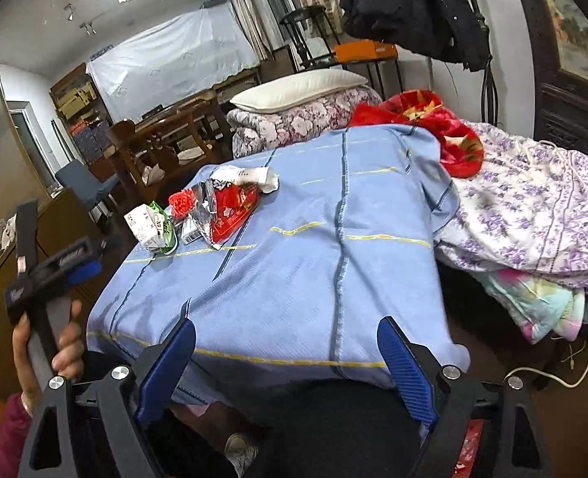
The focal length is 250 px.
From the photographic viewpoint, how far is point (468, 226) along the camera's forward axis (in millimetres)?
443

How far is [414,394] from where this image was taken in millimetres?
70

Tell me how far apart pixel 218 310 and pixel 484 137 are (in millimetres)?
1028

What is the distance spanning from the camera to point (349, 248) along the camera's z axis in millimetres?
253

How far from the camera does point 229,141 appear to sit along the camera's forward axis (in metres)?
1.827

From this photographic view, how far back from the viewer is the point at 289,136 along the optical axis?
3.575 feet

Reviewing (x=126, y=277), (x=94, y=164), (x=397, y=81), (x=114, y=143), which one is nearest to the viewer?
(x=126, y=277)

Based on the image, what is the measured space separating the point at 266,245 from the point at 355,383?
0.181 m

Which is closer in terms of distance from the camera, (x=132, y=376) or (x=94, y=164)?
(x=132, y=376)

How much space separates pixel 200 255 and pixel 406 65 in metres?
1.701

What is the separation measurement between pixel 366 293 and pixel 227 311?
5.38 inches

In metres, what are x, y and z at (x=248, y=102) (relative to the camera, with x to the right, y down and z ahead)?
(-0.223, -0.695, 1.144)

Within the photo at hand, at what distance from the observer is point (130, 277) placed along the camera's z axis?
0.358 metres

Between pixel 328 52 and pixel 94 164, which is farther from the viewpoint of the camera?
pixel 94 164

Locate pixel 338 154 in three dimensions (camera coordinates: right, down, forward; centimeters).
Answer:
(8.4, -16.0, 45.8)

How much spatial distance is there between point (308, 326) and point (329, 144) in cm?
41.9

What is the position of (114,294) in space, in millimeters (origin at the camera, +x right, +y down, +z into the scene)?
(-296, 87, 337)

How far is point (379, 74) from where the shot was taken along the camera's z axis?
121.9 cm

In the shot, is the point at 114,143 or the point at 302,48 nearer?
the point at 114,143

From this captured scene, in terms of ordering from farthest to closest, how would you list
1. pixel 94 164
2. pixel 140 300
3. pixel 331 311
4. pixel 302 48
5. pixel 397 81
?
1. pixel 94 164
2. pixel 302 48
3. pixel 397 81
4. pixel 140 300
5. pixel 331 311

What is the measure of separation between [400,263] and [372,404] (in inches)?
5.11

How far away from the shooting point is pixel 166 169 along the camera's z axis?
44.40 inches

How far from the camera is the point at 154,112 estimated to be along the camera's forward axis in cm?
221.8
